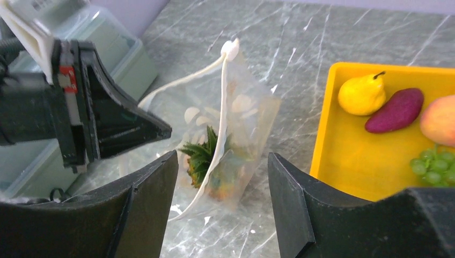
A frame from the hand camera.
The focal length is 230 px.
Q: If the yellow fruit located at x=362, y=92 were dragged vertically to the bottom of the photo, would the bottom-left quarter contain it?
A: no
Q: A person stands in front of the camera, facing it. Which of their hands, right or left, is farther from the yellow plastic tray located at x=360, y=158?
A: right
Q: In the camera image, is it false that the peach-coloured round fruit located at x=438, y=115 isn't on the yellow fruit located at x=362, y=92's left?
A: no
Q: Of the two sideways gaps around the yellow plastic tray located at x=360, y=158, is the gap to the left border the smaller one?
A: no
